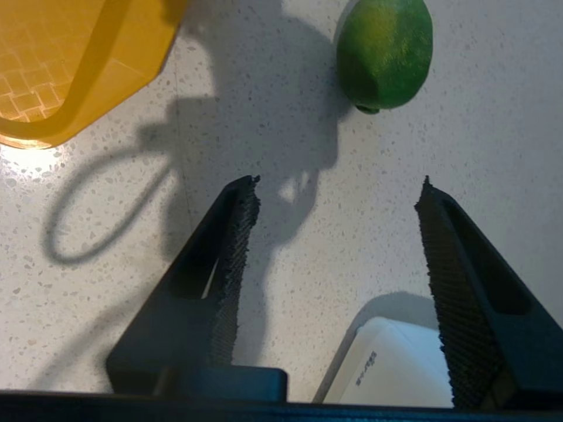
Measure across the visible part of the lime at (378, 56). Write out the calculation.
Physical span ≈ 6.4 cm
Opposite edges: (336, 56), (431, 56)
Span in the image = 431 − 336 = 95 px
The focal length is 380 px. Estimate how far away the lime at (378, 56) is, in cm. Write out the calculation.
Depth = focal length × physical span ÷ span in the image = 380 × 6.4 ÷ 95 = 25.6 cm
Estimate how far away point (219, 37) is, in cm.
24.6
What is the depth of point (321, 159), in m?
0.305
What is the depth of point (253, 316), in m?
0.323
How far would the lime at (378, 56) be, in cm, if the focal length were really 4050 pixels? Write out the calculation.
Depth = focal length × physical span ÷ span in the image = 4050 × 6.4 ÷ 95 = 272.8 cm
